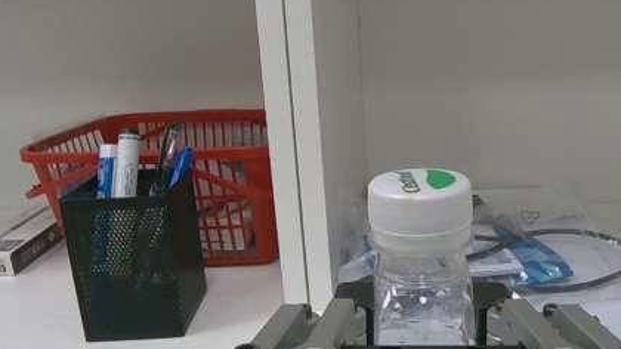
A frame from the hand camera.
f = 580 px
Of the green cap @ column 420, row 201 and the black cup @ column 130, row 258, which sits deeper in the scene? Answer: black cup
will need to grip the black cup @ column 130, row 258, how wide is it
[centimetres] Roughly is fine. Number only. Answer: 9
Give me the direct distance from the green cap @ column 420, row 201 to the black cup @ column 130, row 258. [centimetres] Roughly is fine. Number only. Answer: 30
